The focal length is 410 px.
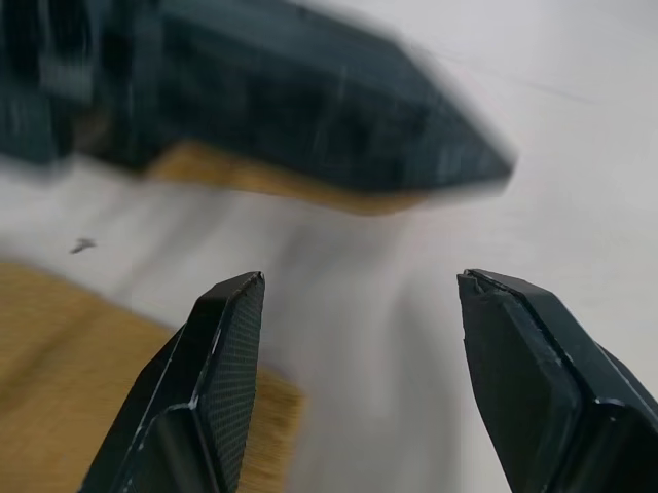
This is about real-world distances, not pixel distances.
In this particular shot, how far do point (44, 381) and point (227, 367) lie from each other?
0.088 meters

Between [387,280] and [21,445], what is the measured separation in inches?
4.77

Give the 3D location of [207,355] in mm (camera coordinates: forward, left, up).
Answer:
(66, 19, -18)

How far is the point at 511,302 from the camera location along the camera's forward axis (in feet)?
0.248

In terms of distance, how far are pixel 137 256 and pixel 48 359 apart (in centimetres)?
4.6

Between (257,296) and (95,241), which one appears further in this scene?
(95,241)

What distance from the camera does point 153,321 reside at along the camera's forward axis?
0.462 ft

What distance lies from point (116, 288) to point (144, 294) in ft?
0.035

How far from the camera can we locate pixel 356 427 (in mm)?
121

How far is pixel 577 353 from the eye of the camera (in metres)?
0.063

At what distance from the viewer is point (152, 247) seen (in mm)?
158

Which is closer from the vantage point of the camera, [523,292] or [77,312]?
[523,292]

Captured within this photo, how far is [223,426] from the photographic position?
0.068 m

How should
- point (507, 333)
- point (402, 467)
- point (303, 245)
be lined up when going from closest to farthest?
point (507, 333)
point (402, 467)
point (303, 245)

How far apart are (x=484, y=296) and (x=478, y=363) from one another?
0.015 metres

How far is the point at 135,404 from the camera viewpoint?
61 millimetres

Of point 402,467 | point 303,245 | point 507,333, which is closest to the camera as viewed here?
point 507,333

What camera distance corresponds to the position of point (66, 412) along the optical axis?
11.7cm

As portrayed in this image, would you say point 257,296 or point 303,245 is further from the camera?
point 303,245

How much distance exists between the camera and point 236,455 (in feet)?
0.243

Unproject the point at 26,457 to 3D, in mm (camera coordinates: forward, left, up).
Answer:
(110, 81, -58)

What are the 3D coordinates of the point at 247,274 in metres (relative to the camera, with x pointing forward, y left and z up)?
(0.095, 0.018, -0.007)

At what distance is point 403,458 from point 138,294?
10.5 centimetres
